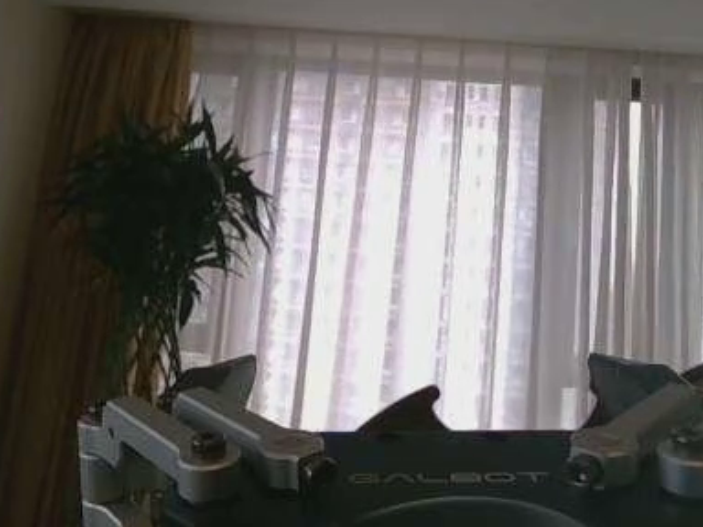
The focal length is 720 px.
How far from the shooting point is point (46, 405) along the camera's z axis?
2.34m

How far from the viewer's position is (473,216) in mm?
2373

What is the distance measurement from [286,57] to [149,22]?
47.9 centimetres

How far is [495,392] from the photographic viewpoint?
2.33 meters

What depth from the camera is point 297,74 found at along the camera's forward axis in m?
2.47

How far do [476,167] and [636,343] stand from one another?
768 mm

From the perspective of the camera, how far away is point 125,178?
189.2 centimetres

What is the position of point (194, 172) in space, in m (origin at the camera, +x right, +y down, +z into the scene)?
(-0.412, -0.242, 1.905)

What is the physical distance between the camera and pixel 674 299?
228.7cm

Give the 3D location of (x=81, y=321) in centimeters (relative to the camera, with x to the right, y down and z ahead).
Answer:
(-85.6, 17.8, 234.8)

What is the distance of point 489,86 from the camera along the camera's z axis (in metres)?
2.40

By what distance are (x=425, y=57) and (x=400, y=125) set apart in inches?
10.00

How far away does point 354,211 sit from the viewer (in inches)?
95.58

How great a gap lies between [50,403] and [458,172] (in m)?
1.50

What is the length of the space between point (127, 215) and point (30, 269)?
691mm

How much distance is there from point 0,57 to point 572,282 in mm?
1876

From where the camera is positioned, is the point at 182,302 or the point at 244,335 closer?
the point at 182,302

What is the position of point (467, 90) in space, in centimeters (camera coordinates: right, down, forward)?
(39.6, -59.3, 240.7)

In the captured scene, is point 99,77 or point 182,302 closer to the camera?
point 182,302

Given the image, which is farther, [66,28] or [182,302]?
[66,28]

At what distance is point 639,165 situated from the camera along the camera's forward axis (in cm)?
232.7
